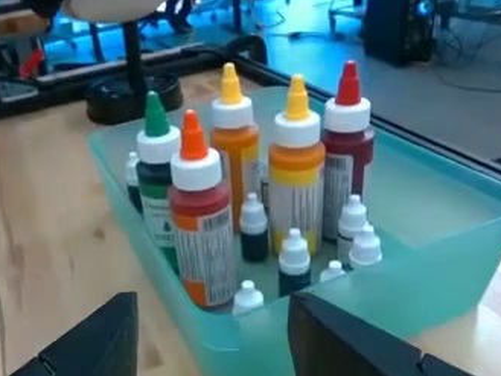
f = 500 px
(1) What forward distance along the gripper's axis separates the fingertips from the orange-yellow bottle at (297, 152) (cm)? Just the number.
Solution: 20.0
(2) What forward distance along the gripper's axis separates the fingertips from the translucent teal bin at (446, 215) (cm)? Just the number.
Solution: 19.1
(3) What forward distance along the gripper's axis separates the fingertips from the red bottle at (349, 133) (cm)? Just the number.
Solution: 21.4
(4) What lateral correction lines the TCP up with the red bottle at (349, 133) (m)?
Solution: 0.095 to the right
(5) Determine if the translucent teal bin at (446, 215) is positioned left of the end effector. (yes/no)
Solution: No
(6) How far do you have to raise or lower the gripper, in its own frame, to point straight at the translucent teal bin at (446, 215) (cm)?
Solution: 3.8 down
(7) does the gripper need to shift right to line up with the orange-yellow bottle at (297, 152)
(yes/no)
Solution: Yes
